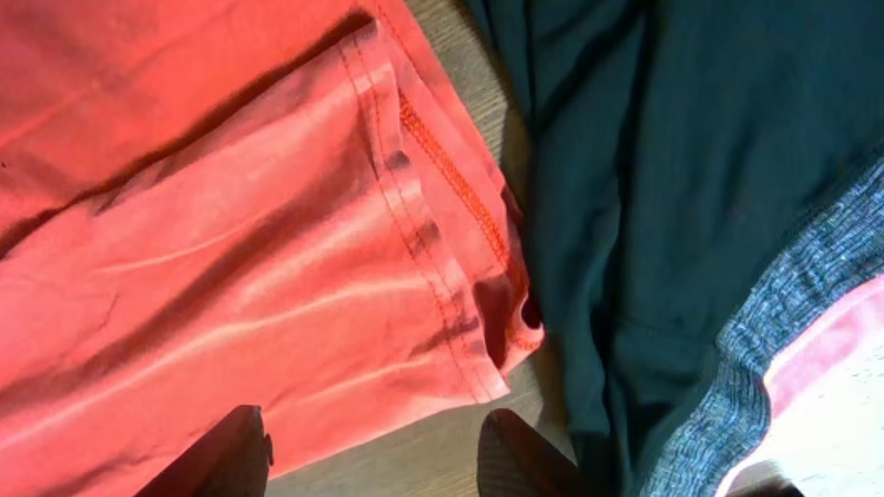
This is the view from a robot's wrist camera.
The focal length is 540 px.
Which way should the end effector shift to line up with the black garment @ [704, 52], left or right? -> Right
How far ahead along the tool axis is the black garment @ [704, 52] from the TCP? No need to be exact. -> About 12 centimetres
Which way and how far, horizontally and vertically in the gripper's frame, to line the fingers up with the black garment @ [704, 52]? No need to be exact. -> 11 centimetres right and 5 centimetres up
